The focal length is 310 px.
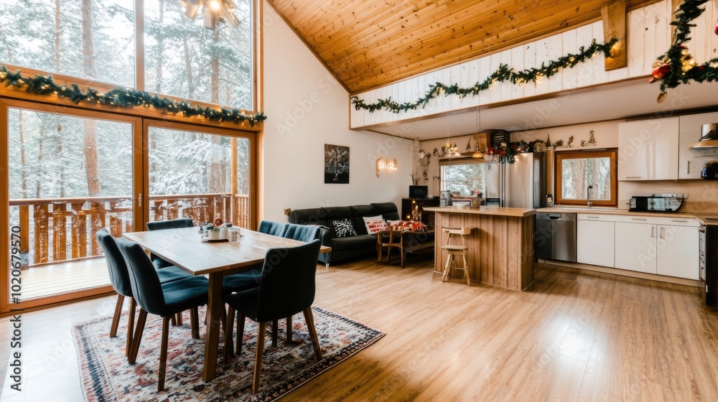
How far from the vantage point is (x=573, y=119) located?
5.12 m

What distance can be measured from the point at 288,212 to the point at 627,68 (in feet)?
15.9

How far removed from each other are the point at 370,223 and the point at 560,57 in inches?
150

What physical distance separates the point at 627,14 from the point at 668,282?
348cm

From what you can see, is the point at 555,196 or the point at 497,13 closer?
the point at 497,13

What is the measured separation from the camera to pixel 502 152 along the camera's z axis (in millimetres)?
5578

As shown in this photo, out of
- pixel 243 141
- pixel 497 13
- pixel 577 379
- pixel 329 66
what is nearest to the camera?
pixel 577 379

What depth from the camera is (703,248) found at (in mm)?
3541

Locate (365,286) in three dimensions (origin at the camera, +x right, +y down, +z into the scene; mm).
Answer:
(79, 1117, 3996)

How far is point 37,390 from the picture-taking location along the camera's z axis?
194 cm

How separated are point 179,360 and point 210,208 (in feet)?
9.21

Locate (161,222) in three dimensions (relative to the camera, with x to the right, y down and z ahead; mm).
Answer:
(-2233, 248, 3479)

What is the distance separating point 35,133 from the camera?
3.29 m

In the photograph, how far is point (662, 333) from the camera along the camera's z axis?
269 centimetres

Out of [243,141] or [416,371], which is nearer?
[416,371]

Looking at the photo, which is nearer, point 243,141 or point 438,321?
point 438,321

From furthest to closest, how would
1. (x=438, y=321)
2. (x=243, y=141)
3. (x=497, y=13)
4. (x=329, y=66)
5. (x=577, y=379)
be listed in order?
(x=329, y=66) → (x=243, y=141) → (x=497, y=13) → (x=438, y=321) → (x=577, y=379)

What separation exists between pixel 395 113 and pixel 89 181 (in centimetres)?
442

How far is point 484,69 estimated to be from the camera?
14.0ft

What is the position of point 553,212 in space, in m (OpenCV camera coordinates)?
(3.12, 0.18, 4.93)

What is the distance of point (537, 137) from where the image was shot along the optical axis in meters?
5.87

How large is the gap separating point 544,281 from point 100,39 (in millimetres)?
6391

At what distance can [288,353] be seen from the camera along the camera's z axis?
237 centimetres
